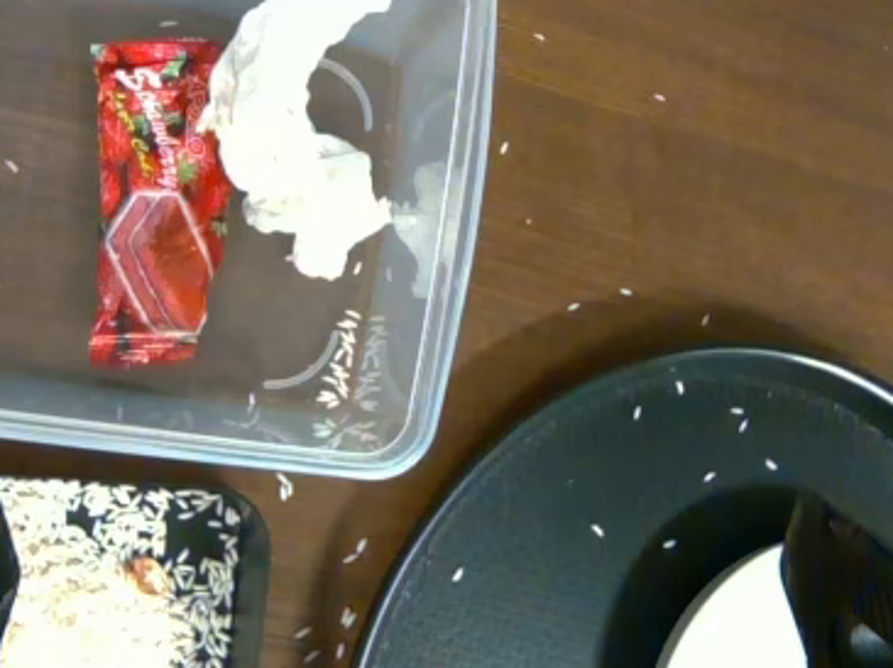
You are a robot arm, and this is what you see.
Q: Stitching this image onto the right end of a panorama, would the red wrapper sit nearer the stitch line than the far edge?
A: yes
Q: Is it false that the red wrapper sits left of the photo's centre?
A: no
